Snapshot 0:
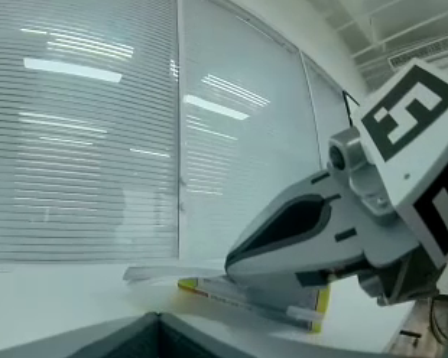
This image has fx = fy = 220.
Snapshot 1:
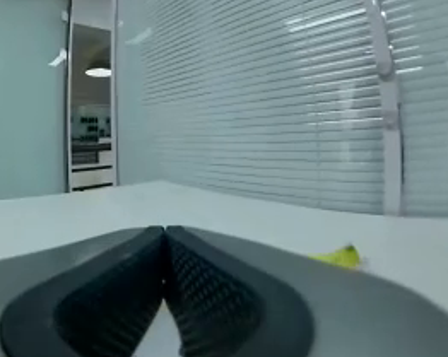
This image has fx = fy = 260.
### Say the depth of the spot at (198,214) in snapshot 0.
78.8 cm

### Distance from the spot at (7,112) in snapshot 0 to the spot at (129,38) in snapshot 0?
52.5 cm

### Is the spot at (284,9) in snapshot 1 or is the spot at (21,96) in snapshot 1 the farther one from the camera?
the spot at (21,96) in snapshot 1

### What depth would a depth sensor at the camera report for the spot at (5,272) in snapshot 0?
29.4 cm

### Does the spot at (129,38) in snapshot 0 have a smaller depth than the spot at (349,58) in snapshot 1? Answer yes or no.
no

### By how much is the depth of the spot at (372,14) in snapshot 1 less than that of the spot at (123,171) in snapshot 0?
18.9 cm

